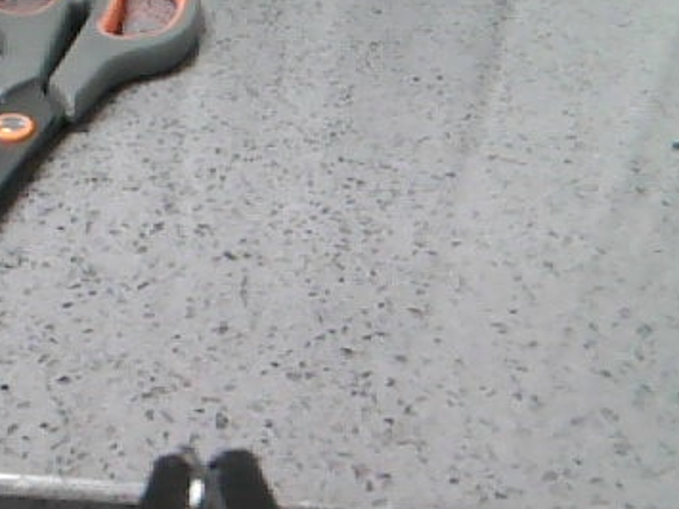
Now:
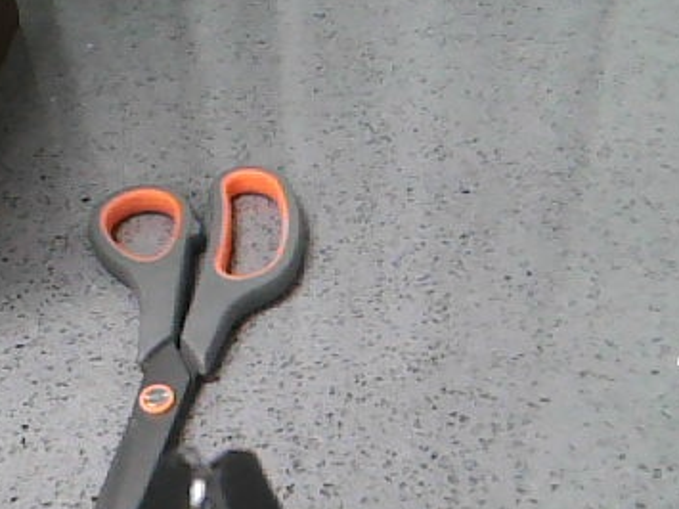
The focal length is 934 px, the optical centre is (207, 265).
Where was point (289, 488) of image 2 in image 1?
[158, 226]
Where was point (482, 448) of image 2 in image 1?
[380, 208]
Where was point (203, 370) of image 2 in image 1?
[71, 113]
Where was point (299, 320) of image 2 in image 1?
[187, 92]
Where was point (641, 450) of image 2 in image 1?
[551, 220]
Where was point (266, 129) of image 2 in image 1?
out of view
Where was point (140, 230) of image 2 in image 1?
[16, 6]
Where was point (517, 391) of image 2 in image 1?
[420, 166]
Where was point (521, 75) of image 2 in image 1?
out of view
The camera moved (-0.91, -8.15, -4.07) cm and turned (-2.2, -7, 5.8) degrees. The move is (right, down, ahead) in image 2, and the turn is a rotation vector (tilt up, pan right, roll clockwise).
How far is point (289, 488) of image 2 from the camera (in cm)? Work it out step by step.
In image 1: (158, 226)
Lens distortion: small
Corrected for the turn = (158, 226) rotated by (2.2, 7, -5.8) degrees = (267, 189)
Parallax in y = 189 - 488 = -299 px
Pixels from centre = 189 - 265 = -76 px
Depth = (focal length * move down - pixels from centre * move ahead) / parallax = (934 * (-8.15) - (-76) * (-4.07)) / (-299) = (-7612.1 - 309.32) / (-299) = -7921.42 / (-299) = 26.5 cm
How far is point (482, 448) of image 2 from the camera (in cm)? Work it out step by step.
In image 1: (380, 208)
Lens distortion: small
Corrected for the turn = (380, 208) rotated by (2.2, 7, -5.8) degrees = (493, 146)
Parallax in y = 146 - 448 = -302 px
Pixels from centre = 146 - 265 = -119 px
Depth = (focal length * move down - pixels from centre * move ahead) / parallax = (934 * (-8.15) - (-119) * (-4.07)) / (-302) = (-7612.1 - 484.33) / (-302) = -8096.43 / (-302) = 26.8 cm
